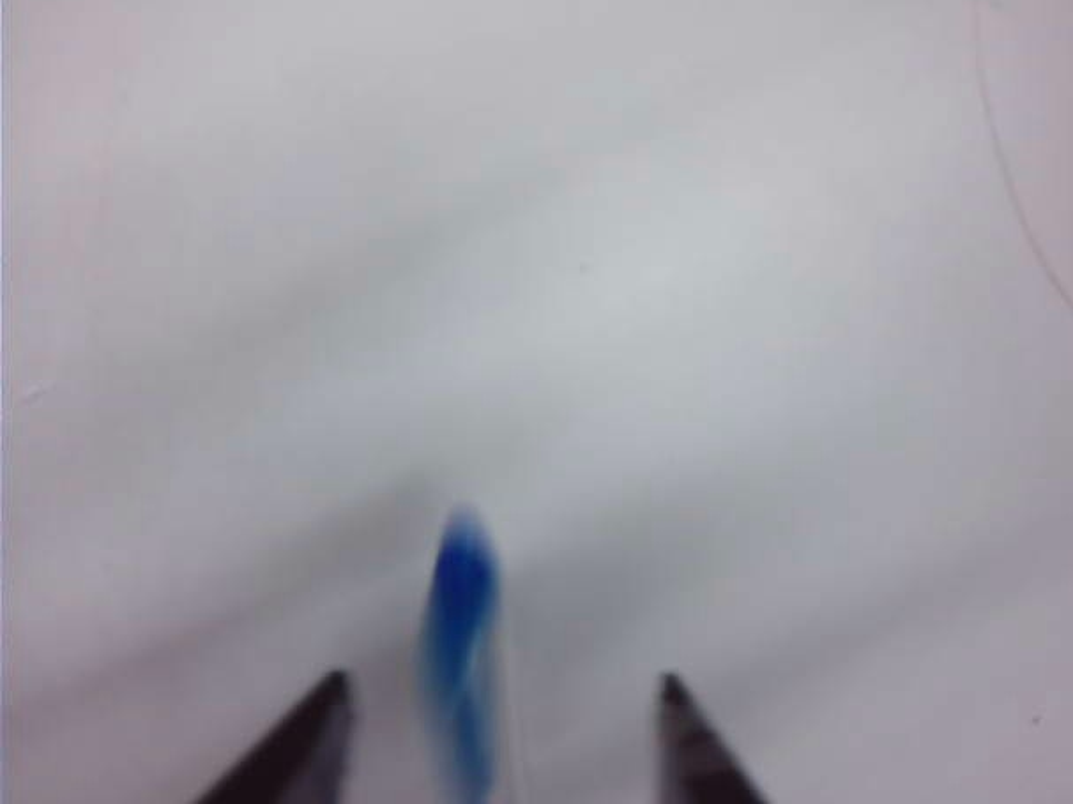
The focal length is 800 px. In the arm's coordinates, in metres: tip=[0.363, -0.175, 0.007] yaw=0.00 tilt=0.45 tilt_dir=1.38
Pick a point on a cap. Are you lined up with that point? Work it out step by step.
Cap: pixel (464, 635)
Going straight down, the gripper lands at: (503, 563)
Gap right in the image ≈ -0.007 m
Gap up in the image ≈ -0.013 m
Image right, in the arm's axes = (cos(yaw), sin(yaw)) = (cos(0.00), sin(0.00)) = (1.000, 0.000)
Image up, in the arm's axes = (-sin(yaw), cos(yaw)) = (0.000, 1.000)
Move = gap right · image right + gap up · image up = -0.007 · (1.000, 0.000) + (-0.013) · (0.000, 1.000) = (-0.007, -0.013) m
Goal = tip + move = (0.363, -0.175) + (-0.007, -0.013) = (0.356, -0.188) m
Length of the move = √((-0.007)² + (-0.013)²) = 0.015 m
Lined up (within 0.02 m)? 0.015 < 0.02, so yes
